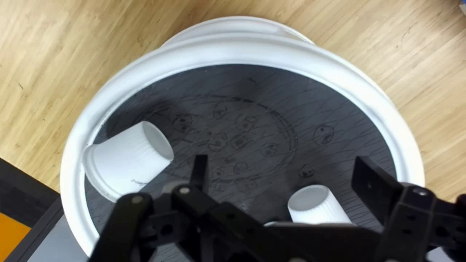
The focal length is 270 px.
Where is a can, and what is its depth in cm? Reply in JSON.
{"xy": [127, 162], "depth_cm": 17.8}
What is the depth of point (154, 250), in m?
0.11
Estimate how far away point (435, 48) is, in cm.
33.3
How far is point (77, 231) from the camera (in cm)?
24.0
